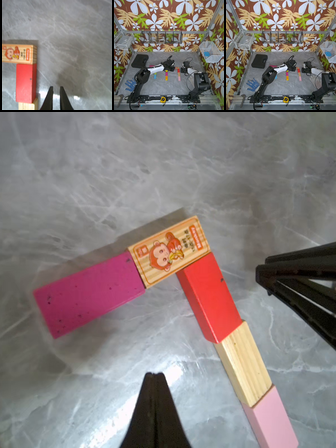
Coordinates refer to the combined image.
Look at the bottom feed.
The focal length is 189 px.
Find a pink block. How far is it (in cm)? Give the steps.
Pixel: (270, 417)
Edge pixels: (253, 430), (287, 416)
Size in the image = sqrt((287 - 253)^2 + (430 - 416)^2) = 37 px
Physical size: about 3.3 cm
Distance = focal length * physical size / size in the image = 189 * 3.3 / 37 = 16.9 cm
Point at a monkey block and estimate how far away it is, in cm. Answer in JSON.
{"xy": [169, 252], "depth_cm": 13.4}
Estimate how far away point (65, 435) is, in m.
0.118
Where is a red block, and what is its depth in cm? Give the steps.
Pixel: (208, 297)
Edge pixels: (193, 263), (227, 336)
Size in the image = sqrt((227 - 193)^2 + (336 - 263)^2) = 81 px
Physical size: about 6.0 cm
Distance = focal length * physical size / size in the image = 189 * 6.0 / 81 = 14.0 cm
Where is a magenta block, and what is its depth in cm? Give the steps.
Pixel: (89, 294)
Edge pixels: (80, 271), (100, 316)
Size in the image = sqrt((100 - 80)^2 + (316 - 271)^2) = 49 px
Physical size: about 2.8 cm
Distance = focal length * physical size / size in the image = 189 * 2.8 / 49 = 10.8 cm
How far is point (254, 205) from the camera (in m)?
0.185
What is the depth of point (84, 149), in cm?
13.2
